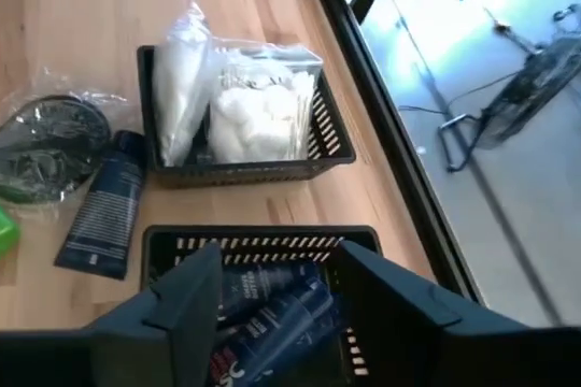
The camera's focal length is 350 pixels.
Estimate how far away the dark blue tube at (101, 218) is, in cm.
24.4
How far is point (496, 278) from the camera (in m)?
1.372
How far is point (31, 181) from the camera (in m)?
0.243
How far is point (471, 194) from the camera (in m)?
1.557
